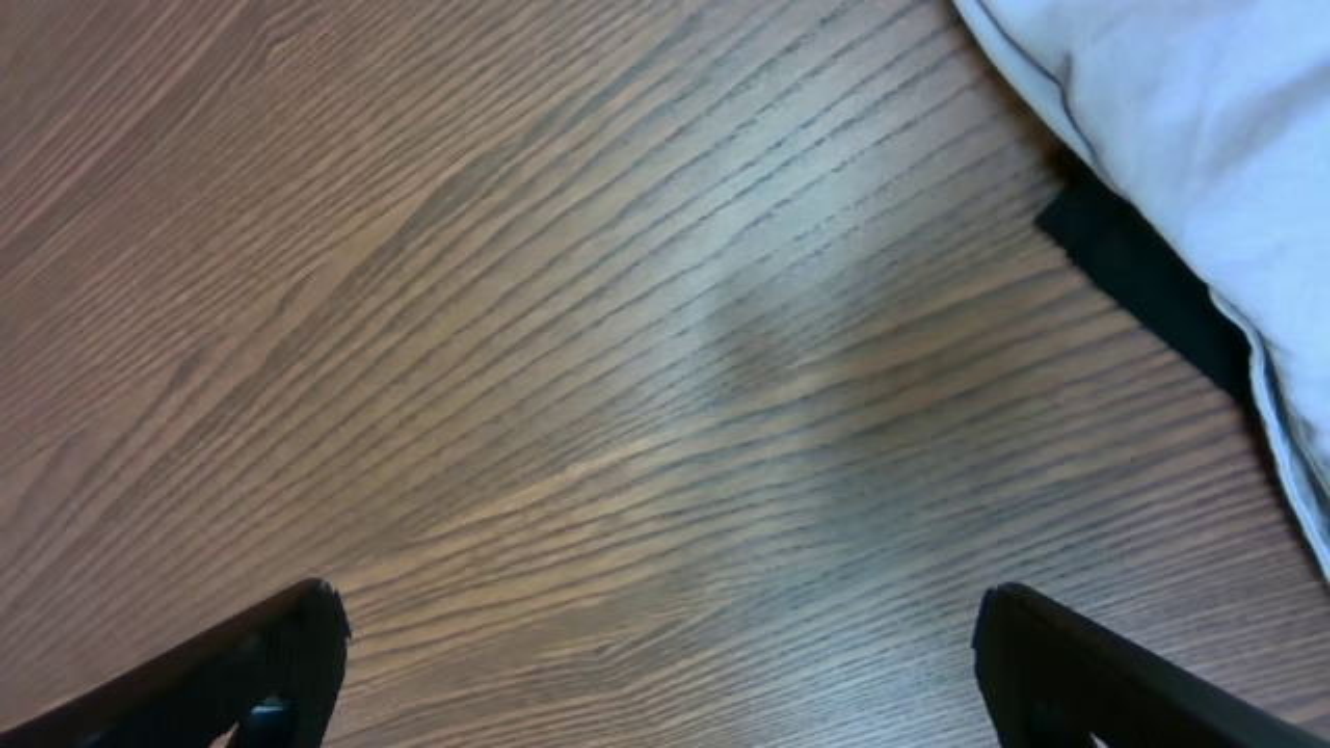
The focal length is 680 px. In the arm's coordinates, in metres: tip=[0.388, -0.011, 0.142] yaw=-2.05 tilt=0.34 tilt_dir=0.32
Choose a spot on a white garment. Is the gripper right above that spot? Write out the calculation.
White garment: pixel (1175, 84)
Where the gripper would land: (765, 389)
Offset right in the image ≈ 0.096 m
Offset up in the image ≈ 0.088 m
Image right, in the arm's axes = (cos(yaw), sin(yaw)) = (cos(-2.05), sin(-2.05)) = (-0.461, -0.887)
Image up, in the arm's axes = (-sin(yaw), cos(yaw)) = (0.887, -0.461)
Move = offset right * image right + offset up * image up = 0.096 * (-0.461, -0.887) + 0.088 * (0.887, -0.461) = (0.034, -0.126) m
Goal = tip + move = (0.388, -0.011) + (0.034, -0.126) = (0.422, -0.137) m
Distance to move = sqrt(0.034^2 + (-0.126)^2) = 0.131 m
Lined up (within 0.02 m)? 0.131 >= 0.02, so no
